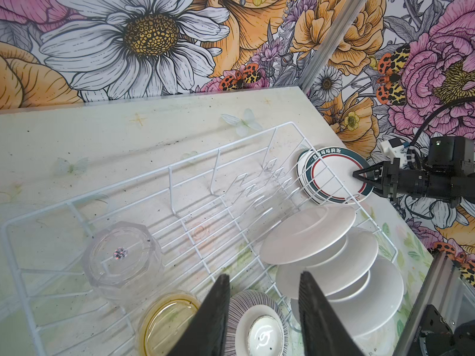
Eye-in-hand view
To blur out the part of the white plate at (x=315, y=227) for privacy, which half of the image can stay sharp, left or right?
left
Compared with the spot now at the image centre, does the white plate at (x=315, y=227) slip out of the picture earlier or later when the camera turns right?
later
